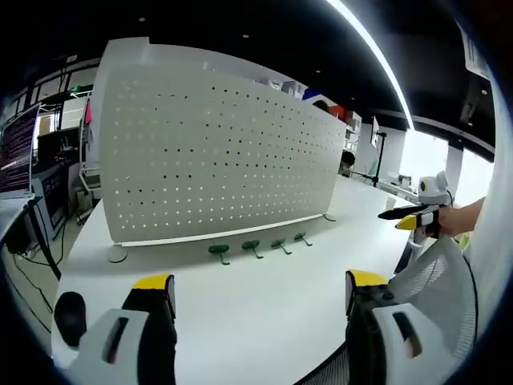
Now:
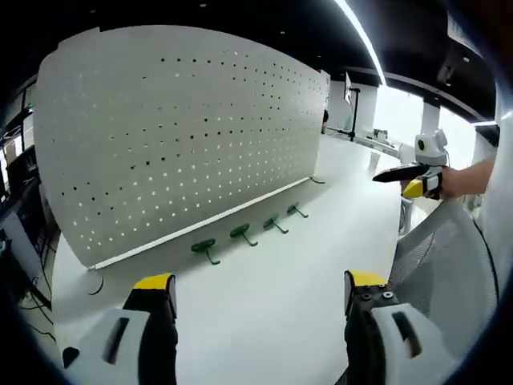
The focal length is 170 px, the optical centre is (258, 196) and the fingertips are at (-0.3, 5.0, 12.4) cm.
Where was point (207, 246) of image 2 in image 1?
[222, 251]
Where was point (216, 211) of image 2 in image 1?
[234, 227]
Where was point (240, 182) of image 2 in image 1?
[258, 207]
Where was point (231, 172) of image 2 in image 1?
[252, 197]
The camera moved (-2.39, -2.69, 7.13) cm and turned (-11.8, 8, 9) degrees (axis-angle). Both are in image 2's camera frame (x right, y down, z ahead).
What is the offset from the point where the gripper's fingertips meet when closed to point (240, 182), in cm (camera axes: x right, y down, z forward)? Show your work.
Match in image 1: (258, 207)
Lens distortion: small
Without the rotation = (258, 207) rotated by (11.8, -8, -9) degrees = (233, 174)
Shift in y = 174 - 182 = -8 px, too small to triangulate
Estimated depth ~ 36.6 cm
Right of the camera = (x - centre x) * depth / focal length = (240 - 258) * 36.6 / 170 = -3.9 cm
Down from the camera = (y - centre y) * depth / focal length = (182 - 196) * 36.6 / 170 = -3.0 cm
Offset = (right, down, depth) - fingertips = (-3.9, -3.0, 36.6) - (-0.3, 5.0, 12.4) = (-3.6, -8.0, 24.2) cm
Would closing now pinch that exact spot? no
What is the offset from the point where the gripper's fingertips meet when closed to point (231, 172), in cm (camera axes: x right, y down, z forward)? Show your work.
Match in image 1: (252, 197)
Lens distortion: small
Without the rotation = (252, 197) rotated by (11.8, -8, -9) degrees = (225, 164)
Shift in y = 164 - 172 = -8 px, too small to triangulate
Estimated depth ~ 33.7 cm
Right of the camera ~ -5.5 cm
Down from the camera ~ -4.9 cm
Offset = (right, down, depth) - fingertips = (-5.5, -4.9, 33.7) - (-0.3, 5.0, 12.4) = (-5.2, -9.9, 21.3) cm
Would closing now pinch that exact spot? no
